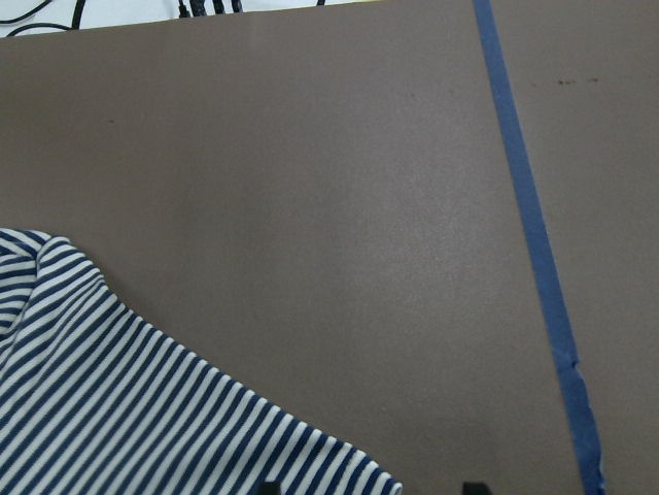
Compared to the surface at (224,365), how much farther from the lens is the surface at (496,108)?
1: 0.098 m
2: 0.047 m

2

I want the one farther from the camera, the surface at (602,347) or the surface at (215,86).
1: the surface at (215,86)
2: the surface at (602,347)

1

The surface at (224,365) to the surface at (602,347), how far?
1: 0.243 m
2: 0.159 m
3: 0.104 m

2

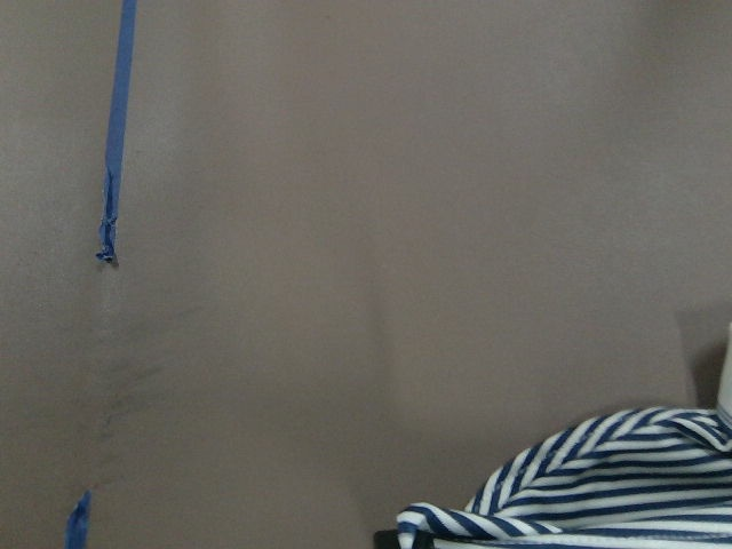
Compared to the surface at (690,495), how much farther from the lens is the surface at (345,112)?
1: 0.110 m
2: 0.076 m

2

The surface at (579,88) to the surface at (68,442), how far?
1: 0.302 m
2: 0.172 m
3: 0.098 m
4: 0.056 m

1

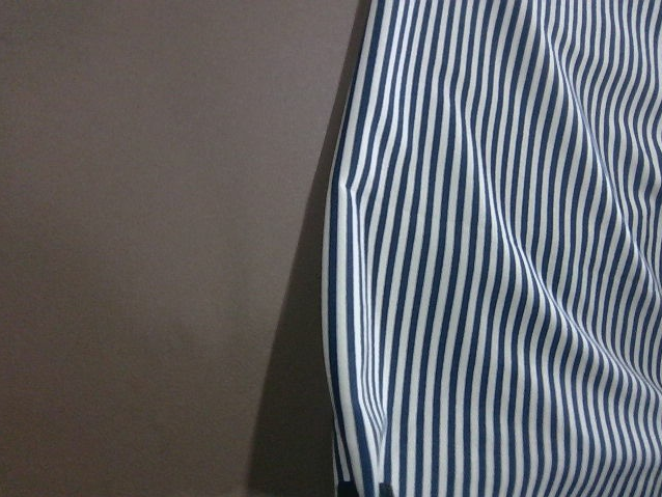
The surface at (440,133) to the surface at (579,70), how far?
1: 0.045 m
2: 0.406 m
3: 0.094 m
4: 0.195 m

3

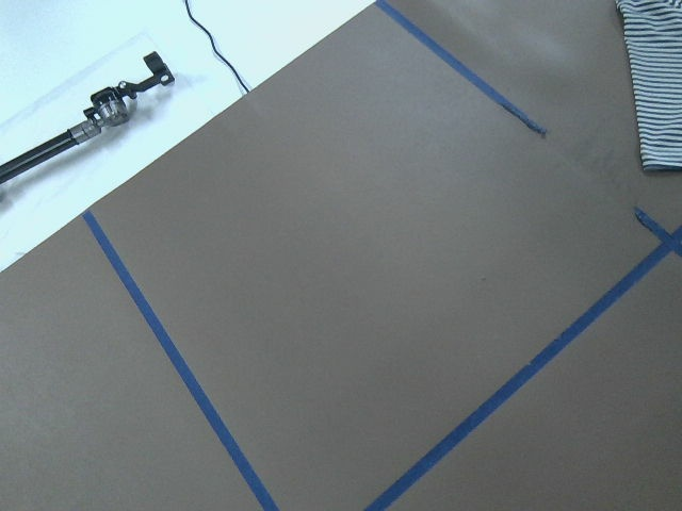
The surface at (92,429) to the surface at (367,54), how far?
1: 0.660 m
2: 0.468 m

2

